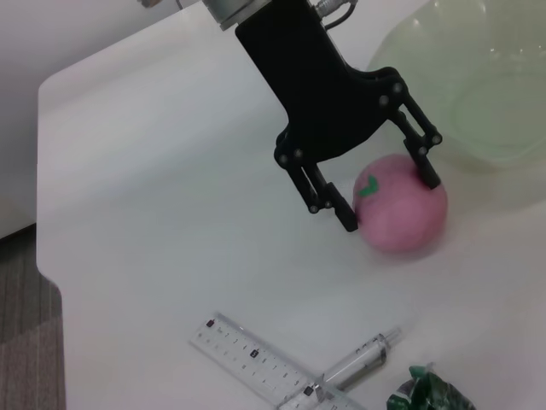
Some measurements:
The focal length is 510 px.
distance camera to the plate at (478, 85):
17.6 inches.
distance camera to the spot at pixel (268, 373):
13.1 inches.
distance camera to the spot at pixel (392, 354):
12.5 inches.
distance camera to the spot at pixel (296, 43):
10.8 inches.
